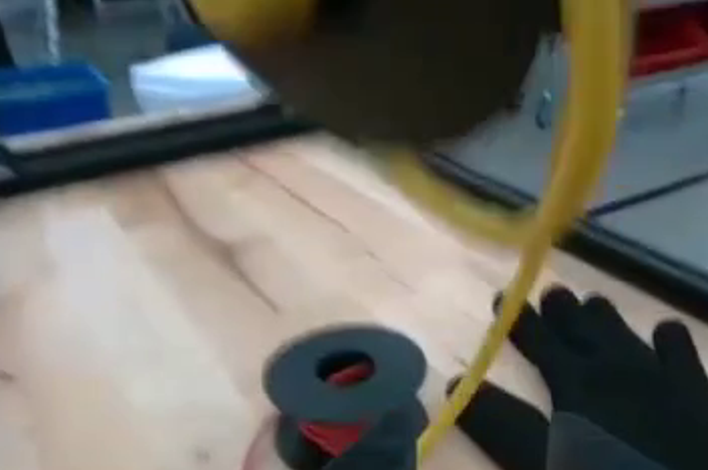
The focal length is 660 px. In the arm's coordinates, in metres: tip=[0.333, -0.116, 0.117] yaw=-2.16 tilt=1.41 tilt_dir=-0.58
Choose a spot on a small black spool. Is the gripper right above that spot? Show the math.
Small black spool: pixel (379, 398)
Spot straight below the gripper: (489, 436)
Error right in the image ≈ -0.034 m
Error up in the image ≈ 0.121 m
Image right, in the arm's axes = (cos(yaw), sin(yaw)) = (cos(-2.16), sin(-2.16)) = (-0.556, -0.831)
Image up, in the arm's axes = (-sin(yaw), cos(yaw)) = (0.831, -0.556)
Move = error right × image right + error up × image up = -0.034 × (-0.556, -0.831) + 0.121 × (0.831, -0.556) = (0.119, -0.039) m
New position = tip + move = (0.333, -0.116) + (0.119, -0.039) = (0.452, -0.155) m
Length of the move = √(0.119² + (-0.039)²) = 0.125 m
Lined up (within 0.02 m)? 0.125 ≥ 0.02, so no
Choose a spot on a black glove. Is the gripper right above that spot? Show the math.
Black glove: pixel (630, 382)
Spot straight below the gripper: (489, 436)
Error right in the image ≈ 0.072 m
Error up in the image ≈ 0.150 m
Image right, in the arm's axes = (cos(yaw), sin(yaw)) = (cos(-2.16), sin(-2.16)) = (-0.556, -0.831)
Image up, in the arm's axes = (-sin(yaw), cos(yaw)) = (0.831, -0.556)
Move = error right × image right + error up × image up = 0.072 × (-0.556, -0.831) + 0.150 × (0.831, -0.556) = (0.085, -0.143) m
New position = tip + move = (0.333, -0.116) + (0.085, -0.143) = (0.418, -0.259) m
Length of the move = √(0.085² + (-0.143)²) = 0.166 m
Lined up (within 0.02 m)? 0.166 ≥ 0.02, so no
